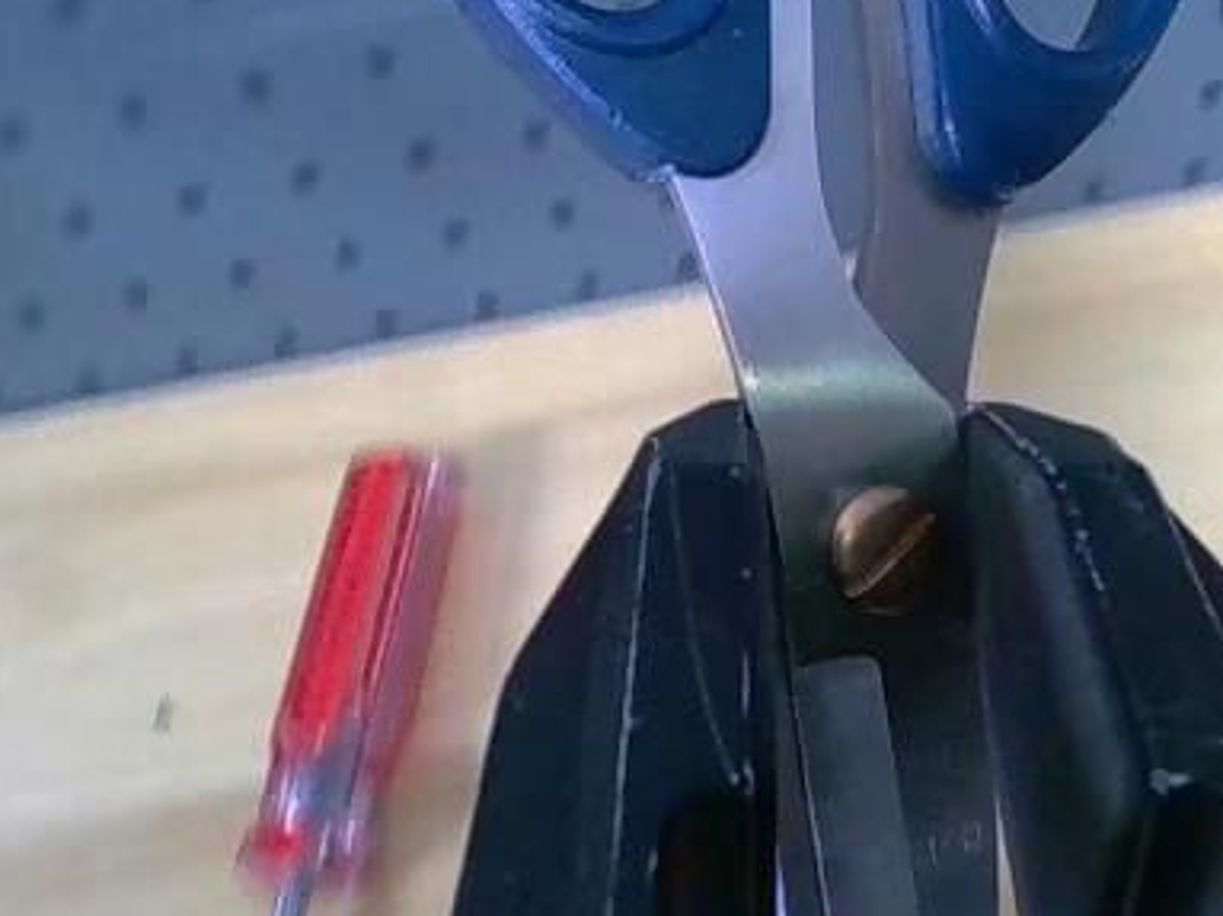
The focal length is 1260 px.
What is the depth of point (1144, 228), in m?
0.298
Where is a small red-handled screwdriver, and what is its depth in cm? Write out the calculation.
Pixel: (349, 671)
Endpoints: (271, 760), (382, 790)
Apparent size = √((382 - 271)² + (790 - 760)²) = 115 px
Actual size ≈ 2.1 cm
Depth = focal length · actual size / apparent size = 1260 · 2.1 / 115 = 23.0 cm
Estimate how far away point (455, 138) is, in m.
0.261
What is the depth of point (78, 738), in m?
0.254
